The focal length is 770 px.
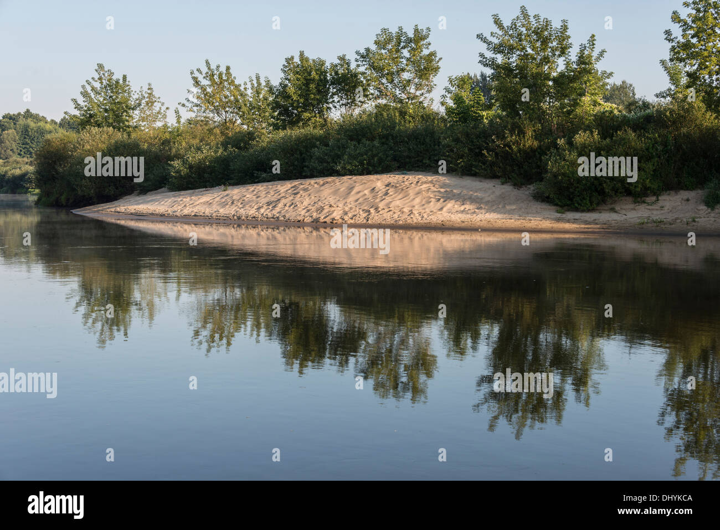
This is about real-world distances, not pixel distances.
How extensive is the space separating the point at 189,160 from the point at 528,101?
85.4 ft

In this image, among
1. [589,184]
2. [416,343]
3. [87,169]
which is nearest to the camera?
[416,343]

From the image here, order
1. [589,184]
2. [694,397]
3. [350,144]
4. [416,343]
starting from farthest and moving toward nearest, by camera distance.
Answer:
[350,144], [589,184], [416,343], [694,397]

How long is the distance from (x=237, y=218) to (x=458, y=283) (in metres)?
27.6

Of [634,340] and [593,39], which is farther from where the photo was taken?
[593,39]

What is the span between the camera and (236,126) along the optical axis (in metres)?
75.9

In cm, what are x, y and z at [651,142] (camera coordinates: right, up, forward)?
(1319, 557, 3475)

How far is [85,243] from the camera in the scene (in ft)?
85.2

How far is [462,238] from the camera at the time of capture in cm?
2741

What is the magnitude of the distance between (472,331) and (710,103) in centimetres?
3411

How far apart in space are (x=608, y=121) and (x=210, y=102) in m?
46.6

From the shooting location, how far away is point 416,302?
13000mm

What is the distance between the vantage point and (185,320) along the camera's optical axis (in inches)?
452

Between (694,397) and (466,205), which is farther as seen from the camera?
(466,205)

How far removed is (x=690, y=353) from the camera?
9258mm

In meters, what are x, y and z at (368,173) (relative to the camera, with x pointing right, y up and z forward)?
(0.48, 5.54, 46.19)

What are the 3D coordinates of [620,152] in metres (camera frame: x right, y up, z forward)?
(11.50, 4.97, 33.91)

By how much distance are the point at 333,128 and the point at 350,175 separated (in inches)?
314

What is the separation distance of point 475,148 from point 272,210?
11.4m

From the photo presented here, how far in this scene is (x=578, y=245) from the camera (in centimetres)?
2484

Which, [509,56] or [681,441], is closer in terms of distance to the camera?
[681,441]

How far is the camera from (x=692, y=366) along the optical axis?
861 centimetres

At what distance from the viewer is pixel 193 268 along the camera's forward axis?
59.6ft
